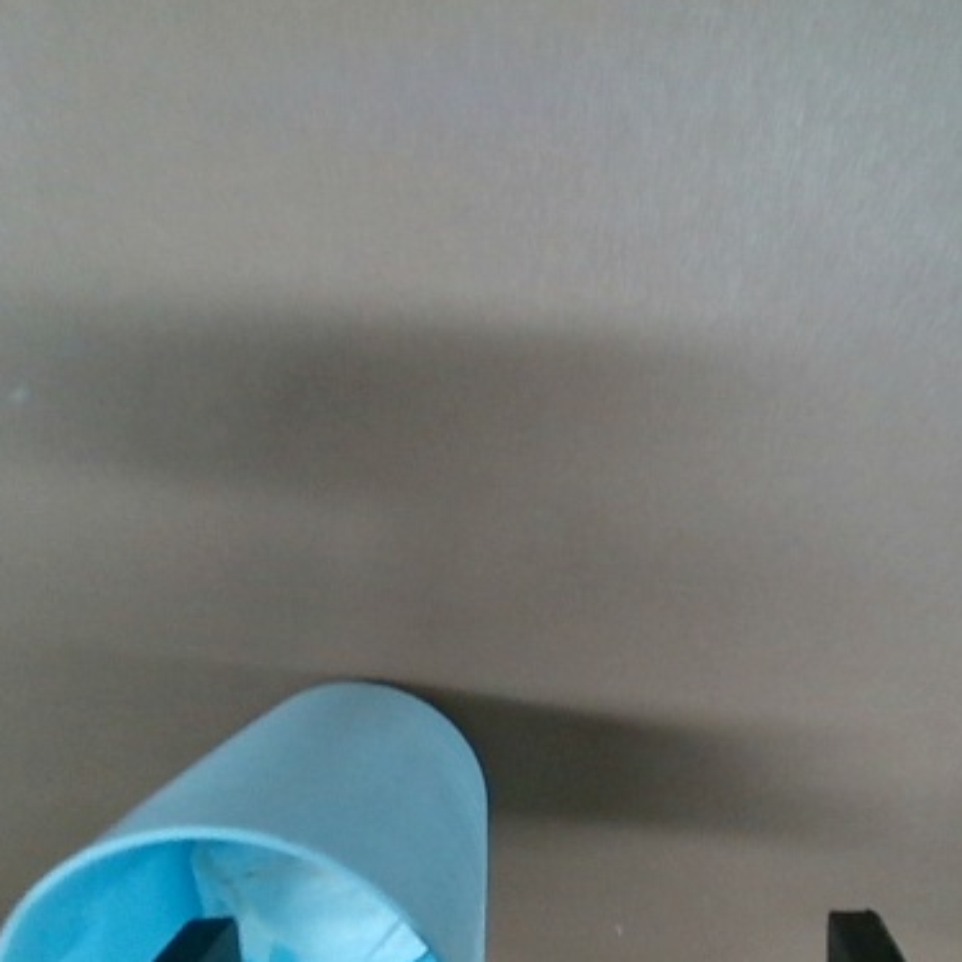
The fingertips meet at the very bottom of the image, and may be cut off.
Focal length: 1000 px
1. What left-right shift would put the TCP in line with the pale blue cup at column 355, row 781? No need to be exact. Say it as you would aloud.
thirty-one millimetres left
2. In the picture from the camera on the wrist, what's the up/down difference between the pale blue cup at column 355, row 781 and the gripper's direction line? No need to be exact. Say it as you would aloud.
twenty-three millimetres up
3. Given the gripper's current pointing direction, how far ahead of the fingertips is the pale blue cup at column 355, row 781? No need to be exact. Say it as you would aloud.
seven millimetres
